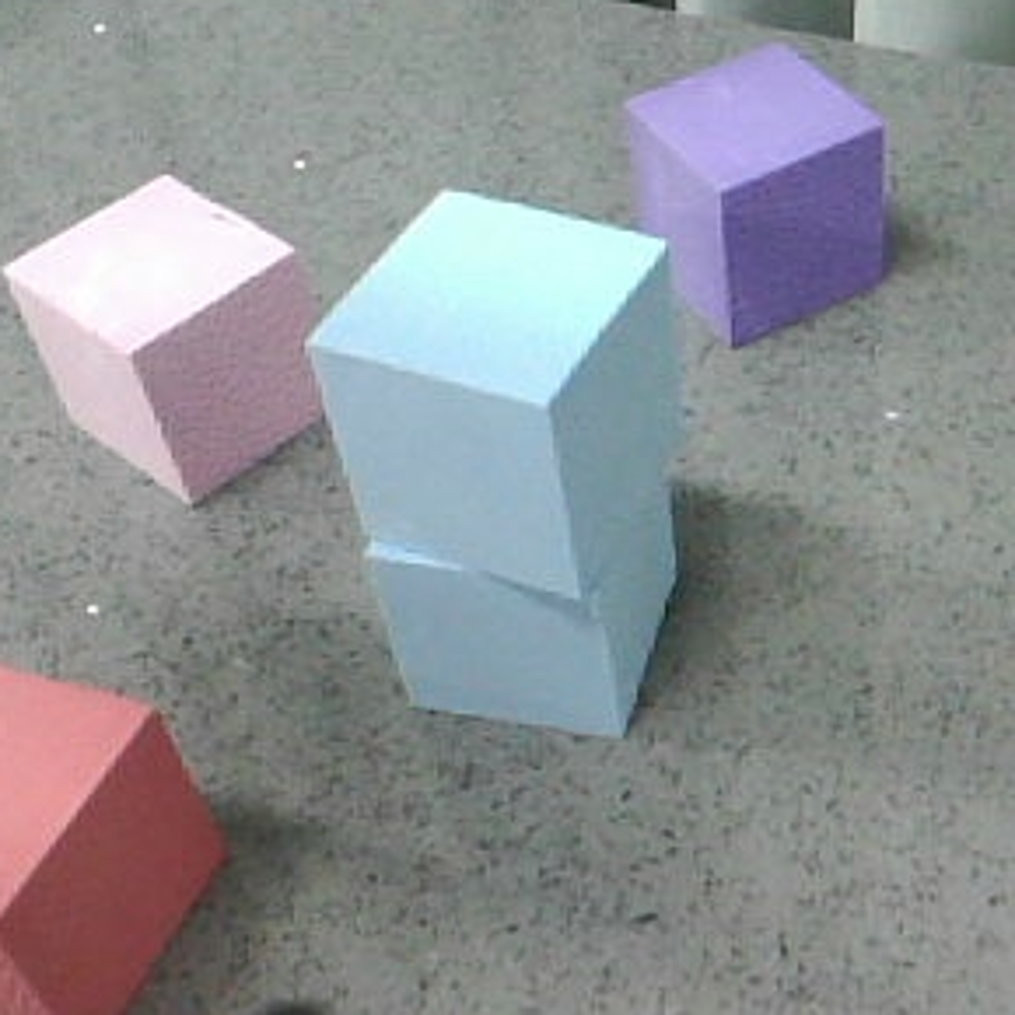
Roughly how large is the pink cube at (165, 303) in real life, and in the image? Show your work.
Actual size: about 8.3 cm
Edges: (110, 208), (256, 459)
Size in pixels = sqrt((256 - 110)^2 + (459 - 208)^2) = 290 px
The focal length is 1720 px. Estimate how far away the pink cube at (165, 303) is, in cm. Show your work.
Depth = focal length * actual size / size in pixels = 1720 * 8.3 / 290 = 49.2 cm
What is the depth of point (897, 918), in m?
0.411
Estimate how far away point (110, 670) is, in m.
0.477
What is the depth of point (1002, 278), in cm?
56.8
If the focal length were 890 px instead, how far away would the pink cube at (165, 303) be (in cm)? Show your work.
Depth = focal length * actual size / size in pixels = 890 * 8.3 / 290 = 25.5 cm
